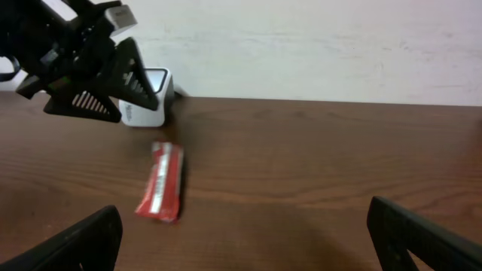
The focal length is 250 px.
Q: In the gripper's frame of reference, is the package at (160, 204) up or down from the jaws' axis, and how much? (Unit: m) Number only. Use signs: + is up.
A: -0.122
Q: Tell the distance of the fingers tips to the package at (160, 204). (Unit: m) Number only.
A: 0.217
